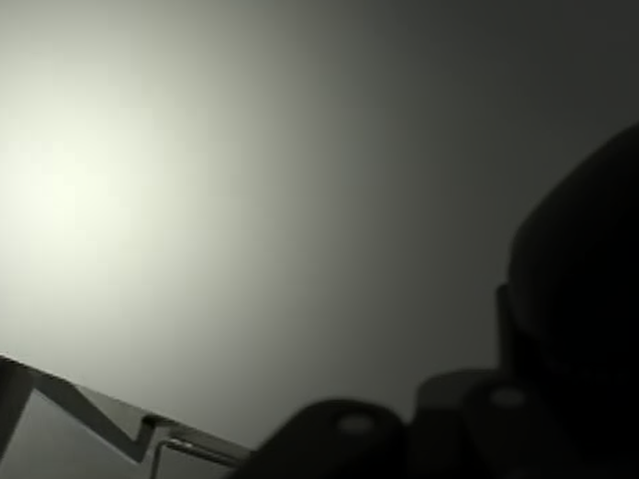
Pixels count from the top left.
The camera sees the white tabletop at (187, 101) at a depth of 9.6 inches.
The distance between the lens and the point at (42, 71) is 9.7 inches.
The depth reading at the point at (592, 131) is 9.0 inches.
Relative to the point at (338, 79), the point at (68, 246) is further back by 2.4 inches.
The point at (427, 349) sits 11.8 inches from the camera.
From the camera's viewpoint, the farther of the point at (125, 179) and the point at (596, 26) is the point at (125, 179).
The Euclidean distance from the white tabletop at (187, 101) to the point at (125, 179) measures 1.4 inches.
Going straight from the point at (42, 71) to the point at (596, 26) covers 5.0 inches.
